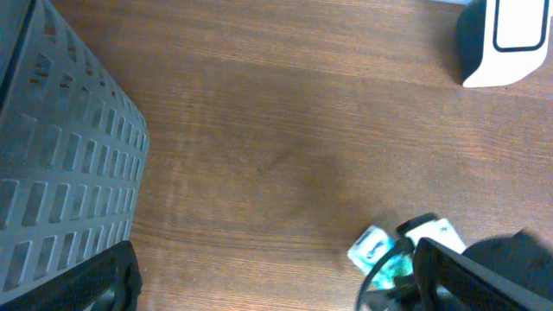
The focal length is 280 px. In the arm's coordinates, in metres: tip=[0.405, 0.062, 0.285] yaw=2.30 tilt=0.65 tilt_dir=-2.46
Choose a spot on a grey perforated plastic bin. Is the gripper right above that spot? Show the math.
Grey perforated plastic bin: pixel (75, 137)
Going straight down, the gripper lands at: (267, 221)
Gap right in the image ~ -0.150 m
Gap up in the image ~ 0.067 m
Image right, in the arm's axes = (cos(yaw), sin(yaw)) = (cos(2.30), sin(2.30)) = (-0.666, 0.746)
Image up, in the arm's axes = (-sin(yaw), cos(yaw)) = (-0.746, -0.666)
Move = gap right * image right + gap up * image up = -0.150 * (-0.666, 0.746) + 0.067 * (-0.746, -0.666) = (0.050, -0.157) m
Target = tip + move = (0.405, 0.062) + (0.050, -0.157) = (0.455, -0.095) m
Length of the move = sqrt(0.050**2 + (-0.157)**2) = 0.165 m
Lined up (within 0.02 m)? 0.165 >= 0.02, so no
